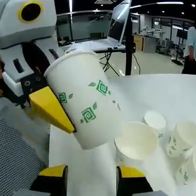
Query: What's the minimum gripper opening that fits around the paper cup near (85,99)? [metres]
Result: approximately 0.045 metres
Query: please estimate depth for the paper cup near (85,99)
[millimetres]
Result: approximately 87 millimetres
